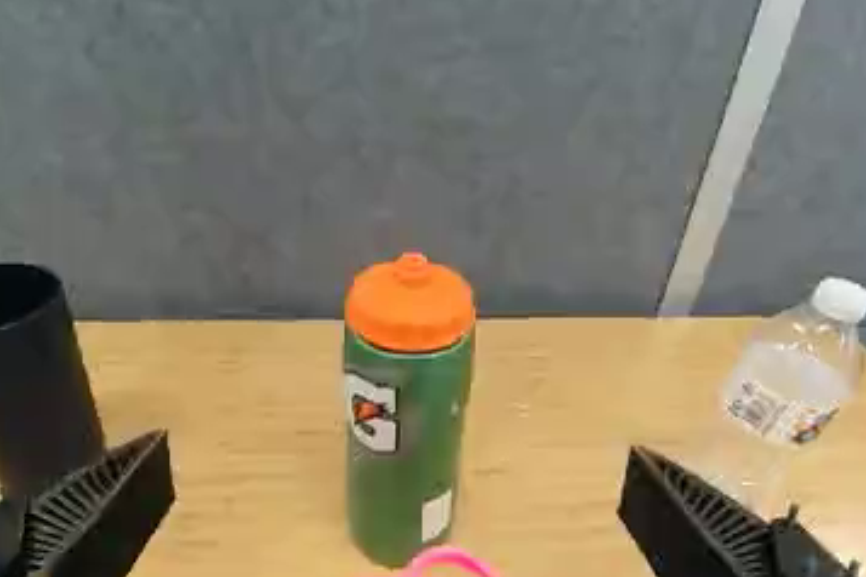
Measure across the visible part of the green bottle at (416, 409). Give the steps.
Physical size ≈ 6.7 cm
Opposite edges: (345, 409), (464, 409)
Apparent size = 464 − 345 = 119 px
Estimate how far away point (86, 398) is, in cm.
40.7
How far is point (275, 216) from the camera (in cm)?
60.3
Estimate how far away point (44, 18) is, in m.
0.488
